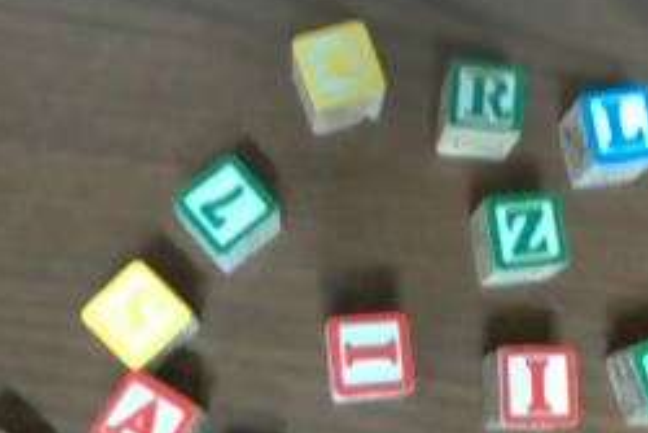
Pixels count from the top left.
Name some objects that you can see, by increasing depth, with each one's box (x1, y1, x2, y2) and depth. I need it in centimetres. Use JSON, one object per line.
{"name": "yellow letter block", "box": [80, 259, 197, 371], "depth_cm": 31.1}
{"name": "red letter block", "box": [327, 311, 415, 402], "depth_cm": 31.5}
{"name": "green letter block", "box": [176, 156, 280, 272], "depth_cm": 31.8}
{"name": "red letter block", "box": [485, 345, 581, 430], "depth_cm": 31.9}
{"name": "green letter block", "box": [469, 192, 570, 285], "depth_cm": 32.7}
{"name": "yellow letter block", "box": [293, 21, 386, 135], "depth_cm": 32.9}
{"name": "green letter block", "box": [435, 60, 526, 161], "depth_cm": 33.3}

